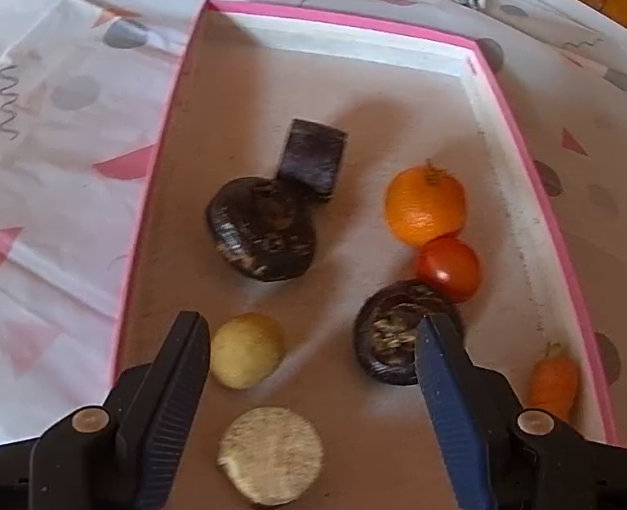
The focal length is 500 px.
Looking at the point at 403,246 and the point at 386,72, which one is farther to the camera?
the point at 386,72

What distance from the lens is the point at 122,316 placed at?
158mm

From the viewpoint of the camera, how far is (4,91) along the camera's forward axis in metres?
0.24

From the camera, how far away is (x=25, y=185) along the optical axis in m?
0.21

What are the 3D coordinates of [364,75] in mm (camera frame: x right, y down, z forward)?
(33, -112, 301)

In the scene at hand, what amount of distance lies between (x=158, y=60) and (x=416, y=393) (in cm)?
23.6

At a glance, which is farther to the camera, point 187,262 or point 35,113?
point 35,113

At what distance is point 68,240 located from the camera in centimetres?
20.1

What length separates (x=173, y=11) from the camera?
0.30 meters

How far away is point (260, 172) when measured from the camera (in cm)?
24.1

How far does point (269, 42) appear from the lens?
0.976ft

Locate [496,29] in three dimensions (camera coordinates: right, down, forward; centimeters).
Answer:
(14.1, -16.8, 33.6)

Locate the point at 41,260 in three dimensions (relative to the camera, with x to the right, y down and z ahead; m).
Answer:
(-0.116, 0.005, 0.193)

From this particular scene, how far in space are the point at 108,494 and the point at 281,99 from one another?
0.798 ft

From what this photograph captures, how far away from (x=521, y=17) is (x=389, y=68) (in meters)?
0.21

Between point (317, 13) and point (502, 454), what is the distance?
0.930 feet

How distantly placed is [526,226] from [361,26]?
0.16 m

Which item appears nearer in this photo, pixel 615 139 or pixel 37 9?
pixel 37 9

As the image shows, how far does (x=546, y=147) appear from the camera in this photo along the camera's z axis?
0.30 m

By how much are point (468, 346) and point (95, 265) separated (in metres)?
0.16

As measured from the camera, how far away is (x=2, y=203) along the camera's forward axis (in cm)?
20.3

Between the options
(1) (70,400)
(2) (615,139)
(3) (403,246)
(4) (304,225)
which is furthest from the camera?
(2) (615,139)

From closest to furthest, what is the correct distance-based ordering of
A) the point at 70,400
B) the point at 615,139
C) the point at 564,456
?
the point at 564,456, the point at 70,400, the point at 615,139
